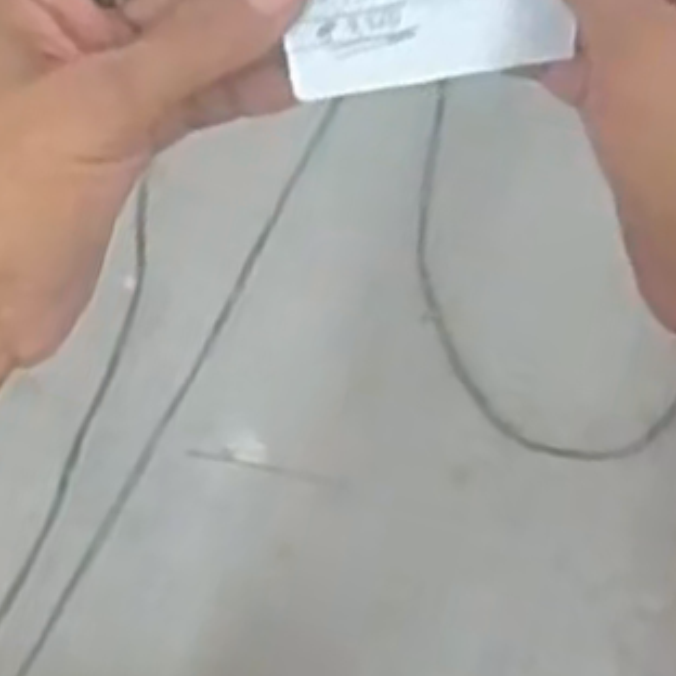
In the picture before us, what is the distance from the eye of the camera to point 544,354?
5.078 ft

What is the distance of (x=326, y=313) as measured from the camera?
5.114ft

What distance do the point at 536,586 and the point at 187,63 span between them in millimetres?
1239

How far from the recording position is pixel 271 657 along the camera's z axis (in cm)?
152.0

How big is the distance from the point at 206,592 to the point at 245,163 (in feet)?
1.503

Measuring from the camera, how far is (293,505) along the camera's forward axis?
60.24 inches

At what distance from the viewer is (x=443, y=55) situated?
0.397 m

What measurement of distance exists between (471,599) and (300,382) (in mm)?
285

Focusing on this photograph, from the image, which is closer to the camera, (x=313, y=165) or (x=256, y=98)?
(x=256, y=98)

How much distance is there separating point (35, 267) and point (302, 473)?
118.9cm

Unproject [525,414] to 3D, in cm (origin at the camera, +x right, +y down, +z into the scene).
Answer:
(19.7, 8.0, 154.7)

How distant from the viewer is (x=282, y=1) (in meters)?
0.371

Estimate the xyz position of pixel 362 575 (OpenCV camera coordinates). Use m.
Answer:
(0.026, 0.244, 1.541)

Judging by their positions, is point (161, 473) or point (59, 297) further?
point (161, 473)

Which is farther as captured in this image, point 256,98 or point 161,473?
point 161,473

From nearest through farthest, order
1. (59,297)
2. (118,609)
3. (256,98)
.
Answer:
(59,297) → (256,98) → (118,609)

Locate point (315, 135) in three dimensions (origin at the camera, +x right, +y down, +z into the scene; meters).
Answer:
(-0.025, -0.223, 1.599)

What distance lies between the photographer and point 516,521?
154.6 centimetres

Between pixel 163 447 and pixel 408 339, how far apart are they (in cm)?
28.1

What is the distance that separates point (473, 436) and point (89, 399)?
406 mm

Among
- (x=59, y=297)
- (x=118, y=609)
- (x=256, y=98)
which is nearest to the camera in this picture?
(x=59, y=297)

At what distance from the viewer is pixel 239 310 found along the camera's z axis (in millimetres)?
1564

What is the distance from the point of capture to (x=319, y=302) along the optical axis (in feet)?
5.129
